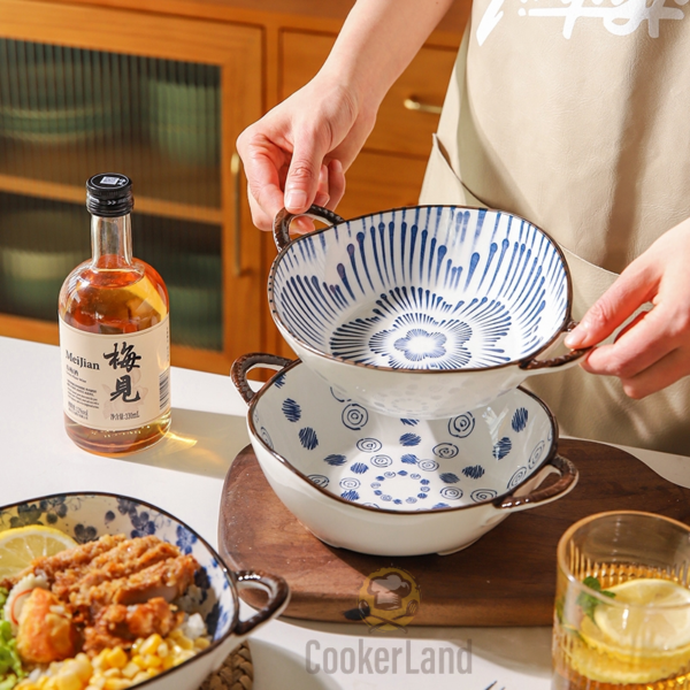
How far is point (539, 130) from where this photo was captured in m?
0.95

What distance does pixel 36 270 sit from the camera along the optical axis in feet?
7.20

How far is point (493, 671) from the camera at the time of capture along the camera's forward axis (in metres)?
0.64

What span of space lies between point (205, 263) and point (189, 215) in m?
0.12

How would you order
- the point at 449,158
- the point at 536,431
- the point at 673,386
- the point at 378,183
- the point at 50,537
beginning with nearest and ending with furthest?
the point at 50,537 < the point at 536,431 < the point at 673,386 < the point at 449,158 < the point at 378,183

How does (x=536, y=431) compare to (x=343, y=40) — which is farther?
(x=343, y=40)

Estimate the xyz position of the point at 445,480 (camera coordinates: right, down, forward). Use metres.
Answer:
(0.09, 0.12, 0.80)

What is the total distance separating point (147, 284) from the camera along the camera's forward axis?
81 cm

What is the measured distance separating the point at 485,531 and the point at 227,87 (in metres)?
1.35

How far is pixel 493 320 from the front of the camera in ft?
2.60

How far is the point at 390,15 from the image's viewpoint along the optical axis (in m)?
1.03

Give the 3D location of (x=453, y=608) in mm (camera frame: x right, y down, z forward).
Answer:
(82, 199, 667)

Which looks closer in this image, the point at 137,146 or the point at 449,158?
the point at 449,158

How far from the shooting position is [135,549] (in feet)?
1.93

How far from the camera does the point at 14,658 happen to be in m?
0.54

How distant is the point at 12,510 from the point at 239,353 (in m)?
1.45

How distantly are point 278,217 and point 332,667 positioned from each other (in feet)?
1.32

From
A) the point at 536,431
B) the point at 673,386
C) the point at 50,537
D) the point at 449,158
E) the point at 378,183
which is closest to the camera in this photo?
the point at 50,537

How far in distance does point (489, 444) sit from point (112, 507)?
0.36 meters

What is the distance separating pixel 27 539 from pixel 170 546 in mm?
112

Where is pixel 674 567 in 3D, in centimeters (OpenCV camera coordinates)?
(22, 15, 59)

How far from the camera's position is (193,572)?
0.58 m

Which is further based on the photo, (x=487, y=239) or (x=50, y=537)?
(x=487, y=239)
